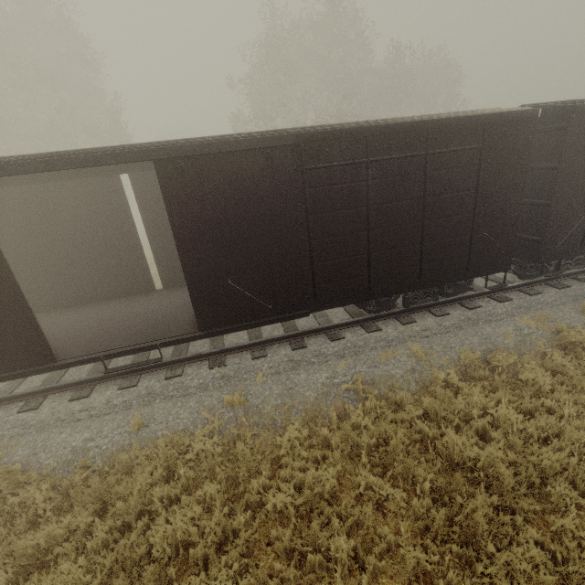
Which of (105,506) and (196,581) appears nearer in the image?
(196,581)

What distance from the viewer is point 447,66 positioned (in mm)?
27188

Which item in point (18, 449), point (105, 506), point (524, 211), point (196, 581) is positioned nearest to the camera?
point (196, 581)

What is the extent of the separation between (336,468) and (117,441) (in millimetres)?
4191

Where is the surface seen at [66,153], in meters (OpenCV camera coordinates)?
(-3.86, -2.38, 5.00)

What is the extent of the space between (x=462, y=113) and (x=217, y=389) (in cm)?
794

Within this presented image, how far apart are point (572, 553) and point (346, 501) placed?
8.61ft

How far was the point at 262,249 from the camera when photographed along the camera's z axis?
593cm

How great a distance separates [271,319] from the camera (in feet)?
21.0

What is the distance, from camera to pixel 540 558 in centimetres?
330

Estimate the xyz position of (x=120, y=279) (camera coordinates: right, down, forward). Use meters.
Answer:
(-5.13, -0.39, 8.71)

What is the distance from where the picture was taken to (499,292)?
8.86 m

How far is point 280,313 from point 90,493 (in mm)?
4450

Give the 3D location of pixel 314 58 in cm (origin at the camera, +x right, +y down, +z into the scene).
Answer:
(168, -1757, 2200)

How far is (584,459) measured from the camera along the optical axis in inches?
184

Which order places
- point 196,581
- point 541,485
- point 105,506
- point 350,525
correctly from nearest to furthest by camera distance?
point 196,581
point 350,525
point 541,485
point 105,506

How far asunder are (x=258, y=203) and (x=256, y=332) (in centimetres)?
402

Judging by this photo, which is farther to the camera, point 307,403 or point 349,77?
point 349,77

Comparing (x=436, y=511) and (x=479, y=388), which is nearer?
(x=436, y=511)

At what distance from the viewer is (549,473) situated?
441 centimetres

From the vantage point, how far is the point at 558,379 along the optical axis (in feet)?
20.3

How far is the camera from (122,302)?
27.9 feet

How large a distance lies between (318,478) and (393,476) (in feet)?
4.24
